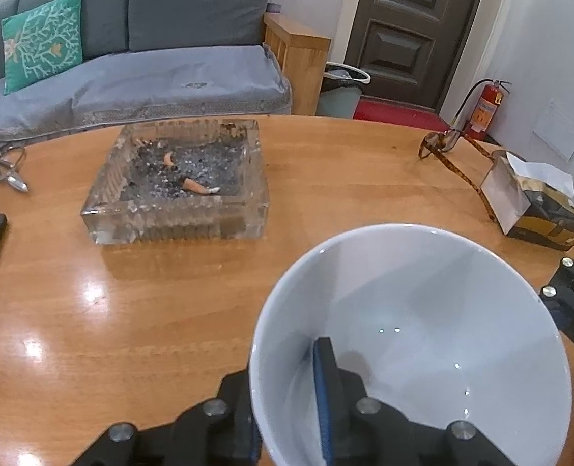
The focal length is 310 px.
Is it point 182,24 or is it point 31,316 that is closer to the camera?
point 31,316

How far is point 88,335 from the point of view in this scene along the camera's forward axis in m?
0.178

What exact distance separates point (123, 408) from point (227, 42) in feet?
4.655

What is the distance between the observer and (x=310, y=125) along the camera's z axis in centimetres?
43.2

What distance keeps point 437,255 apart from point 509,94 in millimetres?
2143

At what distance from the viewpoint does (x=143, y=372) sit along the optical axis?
16.9 cm

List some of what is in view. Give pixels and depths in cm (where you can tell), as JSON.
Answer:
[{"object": "glass ashtray", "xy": [178, 187]}, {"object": "tissue box", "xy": [534, 207], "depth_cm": 28.3}]

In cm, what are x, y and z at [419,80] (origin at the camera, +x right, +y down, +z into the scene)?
(90.4, -109.0, 184.5)

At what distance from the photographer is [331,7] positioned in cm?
126.1

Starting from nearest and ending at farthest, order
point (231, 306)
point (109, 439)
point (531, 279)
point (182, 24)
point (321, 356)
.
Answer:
point (109, 439) → point (321, 356) → point (231, 306) → point (531, 279) → point (182, 24)

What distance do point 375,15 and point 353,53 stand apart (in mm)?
296

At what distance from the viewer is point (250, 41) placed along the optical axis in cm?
120.0

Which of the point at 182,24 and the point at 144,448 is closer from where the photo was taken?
the point at 144,448

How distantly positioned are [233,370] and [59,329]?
0.446 ft

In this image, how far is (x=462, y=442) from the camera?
0.179 ft

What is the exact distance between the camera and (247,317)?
210 millimetres

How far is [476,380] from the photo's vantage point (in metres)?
0.115

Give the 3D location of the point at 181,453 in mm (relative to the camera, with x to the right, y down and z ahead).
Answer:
(-25, 50, 56)
